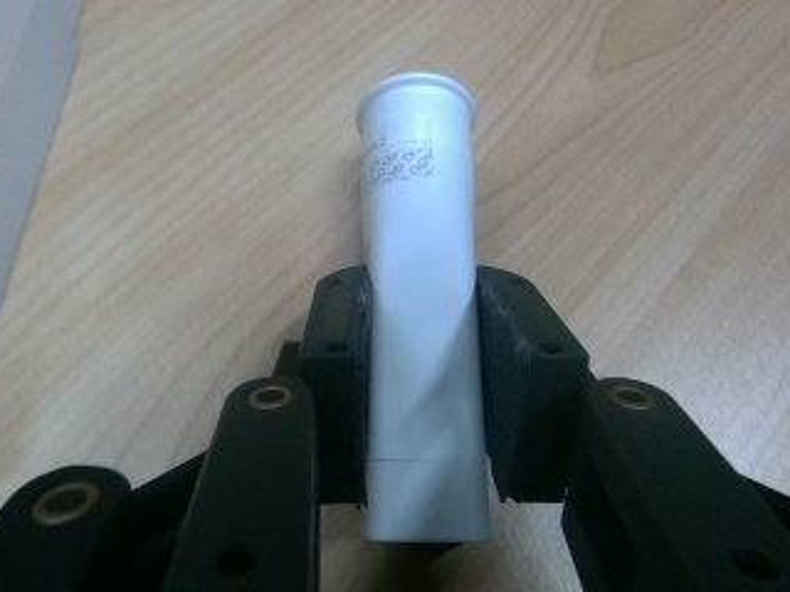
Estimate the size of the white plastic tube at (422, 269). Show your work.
Real size ≈ 8.1 cm
Endpoints: (419, 74), (427, 541)
Size in the image = √((427 - 419)² + (541 - 74)²) = 467 px
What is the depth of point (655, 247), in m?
0.12
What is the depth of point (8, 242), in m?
0.12
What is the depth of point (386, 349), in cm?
8.9
